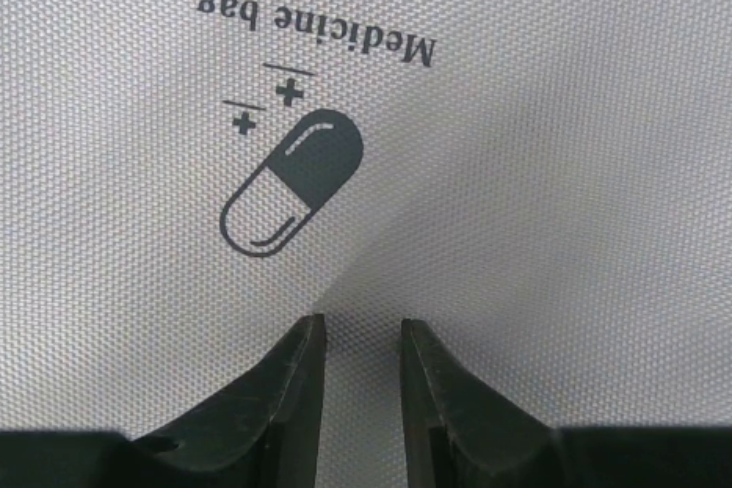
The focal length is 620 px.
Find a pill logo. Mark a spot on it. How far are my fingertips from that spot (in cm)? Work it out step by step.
Where the fingertips would meet: pixel (361, 332), depth ≈ 14.9 cm
Pill logo: pixel (318, 156), depth ≈ 13.6 cm
Ahead = object depth - fingertip depth = 13.6 - 14.9 = -1.3 cm
Right of the fingertips ≈ -0.9 cm
Down from the fingertips ≈ -4.0 cm
Straight-line distance = sqrt(ahead^2 + right^2 + down^2) = sqrt((-1.3)^2 + (-0.9)^2 + (-4.0)^2) = 4.3 cm
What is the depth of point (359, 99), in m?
0.133
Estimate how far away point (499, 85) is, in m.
0.132
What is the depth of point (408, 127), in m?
0.135
